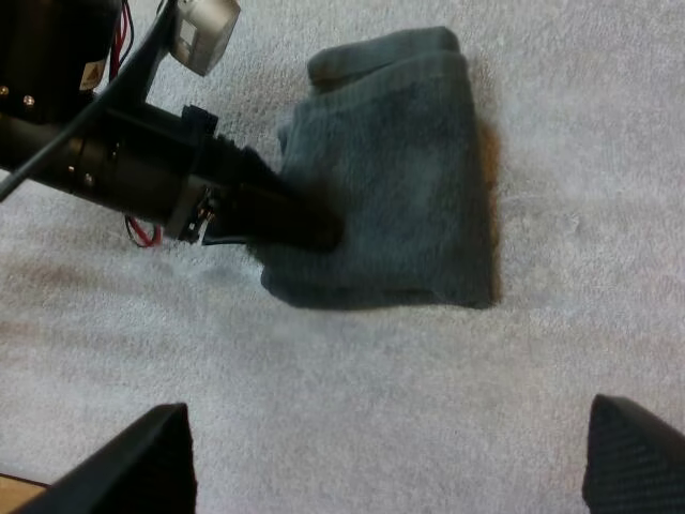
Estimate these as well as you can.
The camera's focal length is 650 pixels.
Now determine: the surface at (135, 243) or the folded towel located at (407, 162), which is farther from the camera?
The surface at (135, 243)
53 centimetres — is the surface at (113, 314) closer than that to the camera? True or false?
True
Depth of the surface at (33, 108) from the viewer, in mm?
About 262 millimetres
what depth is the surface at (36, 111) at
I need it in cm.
About 26.3 centimetres
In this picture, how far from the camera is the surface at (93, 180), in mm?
About 284 millimetres
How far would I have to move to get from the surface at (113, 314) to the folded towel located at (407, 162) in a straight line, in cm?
About 21.6 centimetres
